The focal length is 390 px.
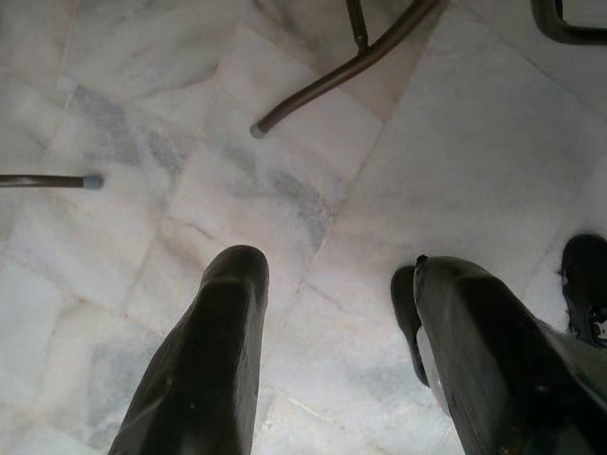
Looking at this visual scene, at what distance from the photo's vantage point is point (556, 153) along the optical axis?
62.3cm

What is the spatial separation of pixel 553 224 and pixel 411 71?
34.4 cm

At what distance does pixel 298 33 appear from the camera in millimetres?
678

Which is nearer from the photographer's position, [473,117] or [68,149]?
[473,117]

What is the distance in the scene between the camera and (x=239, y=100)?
69.1 cm

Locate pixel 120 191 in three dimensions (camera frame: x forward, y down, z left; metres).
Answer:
(0.721, -0.065, 0.349)

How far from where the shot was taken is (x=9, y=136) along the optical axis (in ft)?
2.52

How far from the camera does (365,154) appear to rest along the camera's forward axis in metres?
0.66

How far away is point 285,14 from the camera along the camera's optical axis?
682 mm

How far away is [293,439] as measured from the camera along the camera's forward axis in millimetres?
668

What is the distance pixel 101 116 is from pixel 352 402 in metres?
0.70

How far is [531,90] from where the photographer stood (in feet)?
2.06

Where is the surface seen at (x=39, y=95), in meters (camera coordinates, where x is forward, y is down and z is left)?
(0.767, -0.264, 0.536)

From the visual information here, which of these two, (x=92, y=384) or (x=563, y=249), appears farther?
(x=92, y=384)

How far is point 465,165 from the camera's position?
63.9 cm

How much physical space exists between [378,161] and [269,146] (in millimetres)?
192

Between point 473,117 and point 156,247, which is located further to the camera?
point 156,247

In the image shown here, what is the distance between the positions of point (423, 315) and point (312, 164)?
58.0cm

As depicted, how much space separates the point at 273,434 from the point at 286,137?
522 millimetres

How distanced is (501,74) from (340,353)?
540 mm

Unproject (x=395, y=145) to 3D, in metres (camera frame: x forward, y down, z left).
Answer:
(0.653, -0.138, -0.151)
